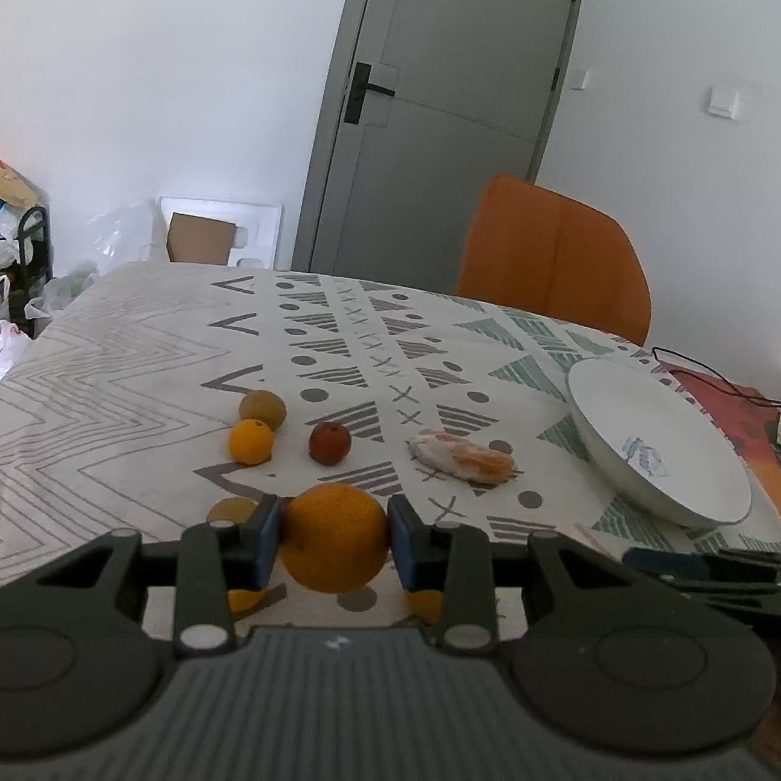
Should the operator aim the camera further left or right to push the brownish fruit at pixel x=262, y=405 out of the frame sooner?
Right
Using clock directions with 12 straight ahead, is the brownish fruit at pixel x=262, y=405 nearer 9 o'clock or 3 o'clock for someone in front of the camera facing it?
3 o'clock
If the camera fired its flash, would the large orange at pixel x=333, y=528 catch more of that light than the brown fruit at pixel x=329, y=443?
Yes
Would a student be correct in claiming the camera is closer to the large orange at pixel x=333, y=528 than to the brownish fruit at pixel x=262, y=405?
Yes
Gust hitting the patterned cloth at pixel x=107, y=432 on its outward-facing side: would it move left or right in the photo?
Right
